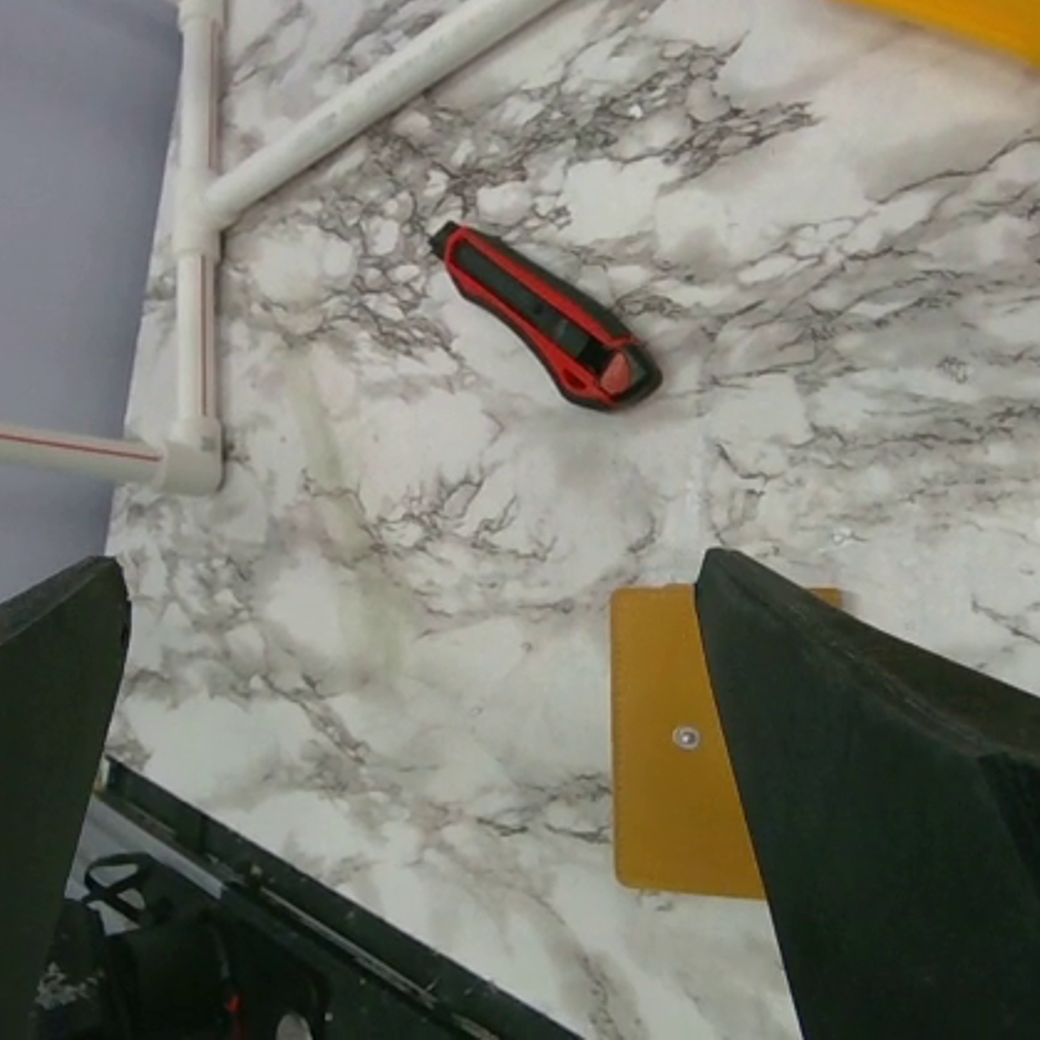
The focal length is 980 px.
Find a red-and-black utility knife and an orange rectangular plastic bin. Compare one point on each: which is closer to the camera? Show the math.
Red-and-black utility knife: pixel (604, 371), depth ~ 41.5 cm
Orange rectangular plastic bin: pixel (1023, 8), depth ~ 29.3 cm
Comparison: 29.3 < 41.5
Closer: orange rectangular plastic bin
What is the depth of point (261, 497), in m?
0.613
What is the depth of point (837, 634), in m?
0.106
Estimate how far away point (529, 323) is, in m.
0.447
